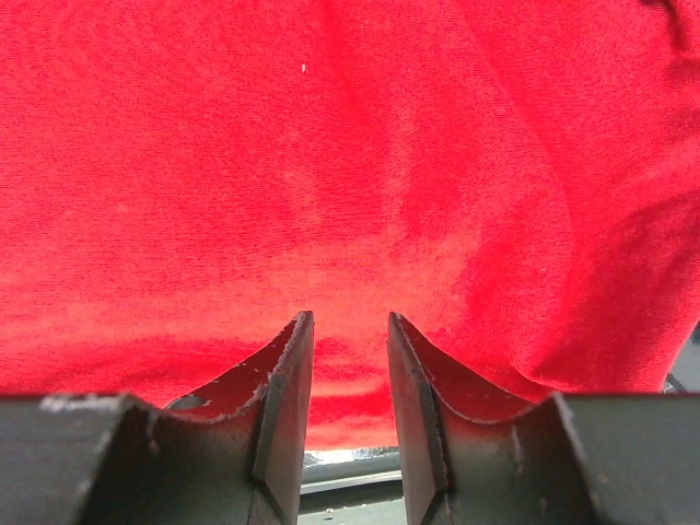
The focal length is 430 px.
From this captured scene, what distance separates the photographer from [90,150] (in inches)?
5.97

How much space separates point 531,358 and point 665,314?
55 mm

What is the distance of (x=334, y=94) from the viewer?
0.510ft

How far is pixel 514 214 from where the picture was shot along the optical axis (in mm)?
179

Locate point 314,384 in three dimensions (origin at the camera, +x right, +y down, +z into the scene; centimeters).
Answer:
(-2.0, 5.8, 21.4)

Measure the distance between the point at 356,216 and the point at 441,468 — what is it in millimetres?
129

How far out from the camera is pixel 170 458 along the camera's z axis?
42 mm

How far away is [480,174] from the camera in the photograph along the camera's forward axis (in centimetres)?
17.3

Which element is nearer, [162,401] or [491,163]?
[491,163]

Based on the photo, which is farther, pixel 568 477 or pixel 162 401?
pixel 162 401

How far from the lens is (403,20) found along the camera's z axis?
146 millimetres

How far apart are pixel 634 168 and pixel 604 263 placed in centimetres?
4.1

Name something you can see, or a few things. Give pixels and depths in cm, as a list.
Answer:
- red cloth (350, 142): 16.5 cm

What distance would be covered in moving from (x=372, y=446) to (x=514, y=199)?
152 millimetres

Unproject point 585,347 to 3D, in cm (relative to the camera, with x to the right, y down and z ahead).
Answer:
(10.0, 3.5, 18.4)

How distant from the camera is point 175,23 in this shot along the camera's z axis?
0.14 metres

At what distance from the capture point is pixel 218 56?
14.4 cm

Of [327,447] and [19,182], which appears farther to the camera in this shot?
[327,447]
